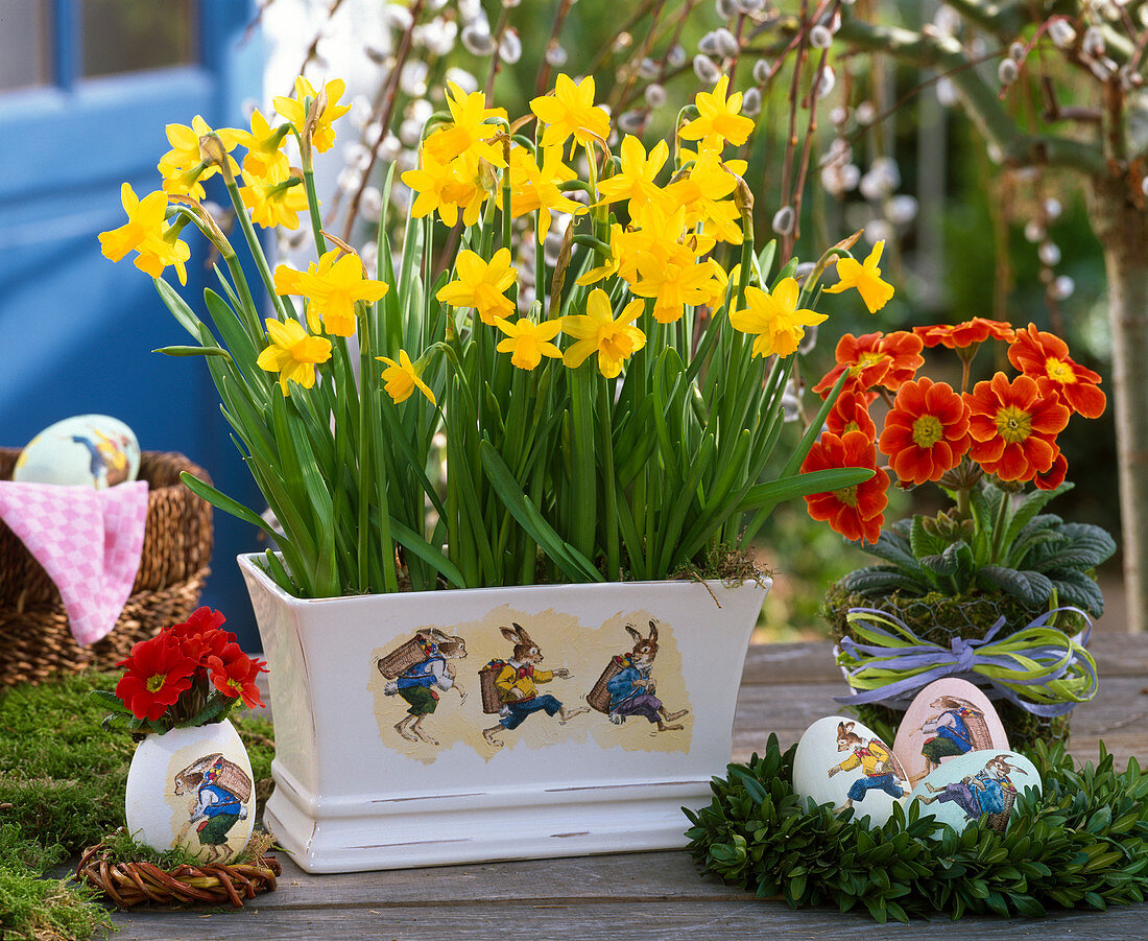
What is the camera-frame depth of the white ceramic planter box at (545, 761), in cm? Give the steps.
Edge pixels: (239, 566), (768, 593)
Real span across the line of sight ≈ 23.5 cm
Apparent span = √((768 − 239)² + (593 − 566)²) = 530 px
Focal length ≈ 3280 px
Depth = focal length × real span ÷ apparent span = 3280 × 23.5 ÷ 530 = 145.4 cm
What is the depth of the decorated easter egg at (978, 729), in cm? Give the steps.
Edge pixels: (892, 748), (995, 709)
Real span across the line of sight ≈ 4.9 cm
Apparent span = √((995 − 892)² + (748 − 709)²) = 110 px
Depth = focal length × real span ÷ apparent span = 3280 × 4.9 ÷ 110 = 146.1 cm
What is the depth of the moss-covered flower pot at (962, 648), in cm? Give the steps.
Edge pixels: (837, 661), (1097, 675)
Real span across the line of sight ≈ 12.0 cm
Apparent span = √((1097 − 837)² + (675 − 661)²) = 260 px
Depth = focal length × real span ÷ apparent span = 3280 × 12.0 ÷ 260 = 151.4 cm
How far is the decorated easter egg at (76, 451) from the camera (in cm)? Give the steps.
Edge pixels: (18, 457), (139, 468)
Real span across the line of sight ≈ 6.8 cm
Apparent span = √((139 − 18)² + (468 − 457)²) = 121 px
Depth = focal length × real span ÷ apparent span = 3280 × 6.8 ÷ 121 = 184.3 cm
